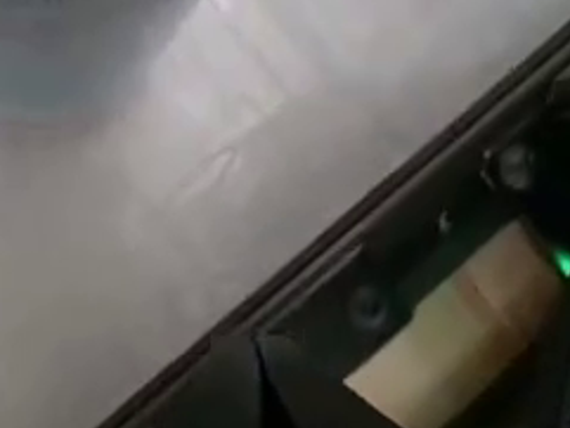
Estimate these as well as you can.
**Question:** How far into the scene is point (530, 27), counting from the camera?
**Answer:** 0.188 m

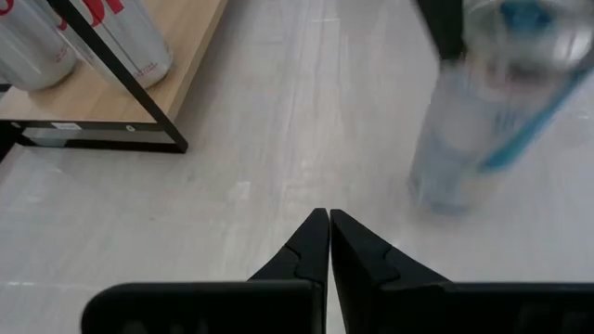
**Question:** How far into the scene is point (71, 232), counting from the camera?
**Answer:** 0.272 m

